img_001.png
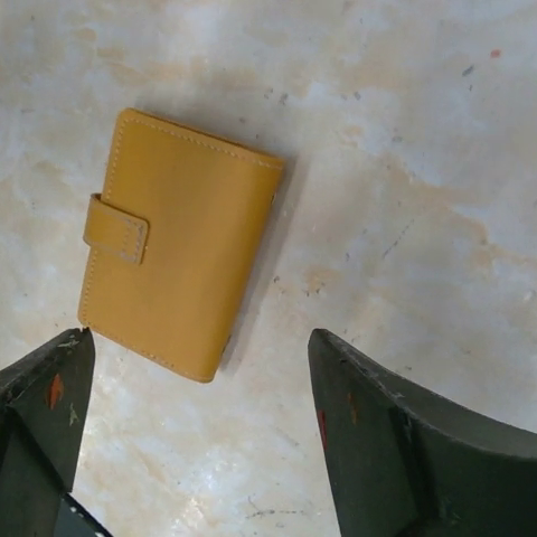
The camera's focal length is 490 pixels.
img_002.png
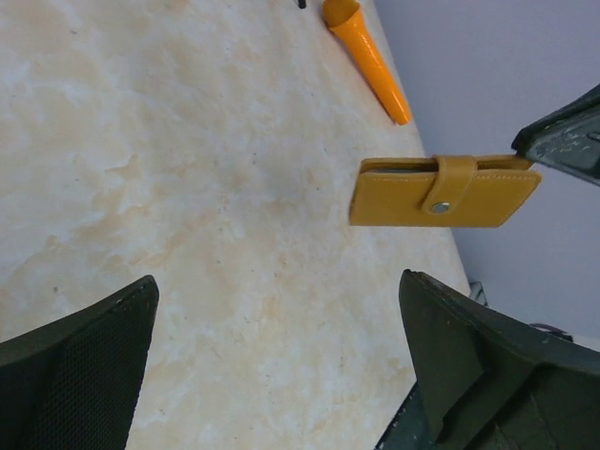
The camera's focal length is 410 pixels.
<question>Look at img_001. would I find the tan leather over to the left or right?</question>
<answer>left</answer>
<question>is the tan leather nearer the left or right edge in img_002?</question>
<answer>right</answer>
